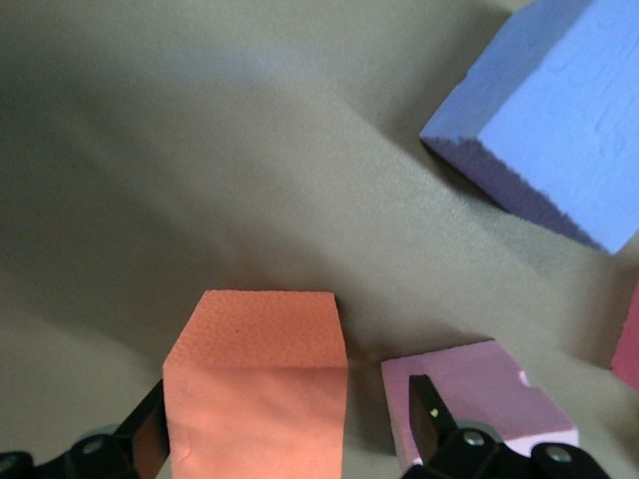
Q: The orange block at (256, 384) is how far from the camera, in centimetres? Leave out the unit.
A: 12.0
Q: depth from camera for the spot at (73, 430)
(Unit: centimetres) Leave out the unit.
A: 19.2
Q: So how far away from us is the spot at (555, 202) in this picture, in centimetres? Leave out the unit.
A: 11.3
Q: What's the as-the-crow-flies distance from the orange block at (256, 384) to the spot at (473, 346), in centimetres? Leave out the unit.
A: 11.5
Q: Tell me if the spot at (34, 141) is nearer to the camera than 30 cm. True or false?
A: true
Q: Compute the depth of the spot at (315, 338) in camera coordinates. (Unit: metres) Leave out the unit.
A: 0.136
